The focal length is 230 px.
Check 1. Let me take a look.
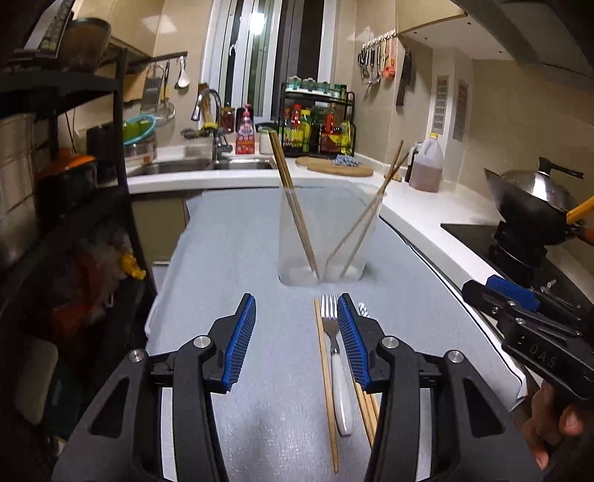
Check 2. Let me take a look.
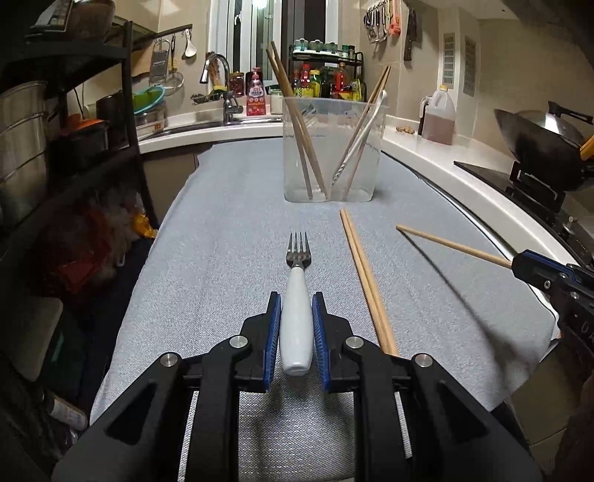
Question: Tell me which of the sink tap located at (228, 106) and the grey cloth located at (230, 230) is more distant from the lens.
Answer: the sink tap

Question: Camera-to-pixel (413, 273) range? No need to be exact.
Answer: 9 inches

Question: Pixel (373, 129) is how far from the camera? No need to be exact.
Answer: 11 inches

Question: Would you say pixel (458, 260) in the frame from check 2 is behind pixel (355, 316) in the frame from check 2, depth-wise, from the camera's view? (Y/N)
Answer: Y

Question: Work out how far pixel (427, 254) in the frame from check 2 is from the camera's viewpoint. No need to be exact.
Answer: 9 inches

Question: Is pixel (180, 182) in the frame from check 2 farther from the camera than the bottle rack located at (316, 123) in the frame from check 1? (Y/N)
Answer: N

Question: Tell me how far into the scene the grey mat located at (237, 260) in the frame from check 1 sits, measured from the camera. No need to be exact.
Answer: 16 inches

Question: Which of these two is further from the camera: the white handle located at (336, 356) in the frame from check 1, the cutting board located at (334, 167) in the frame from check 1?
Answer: the cutting board

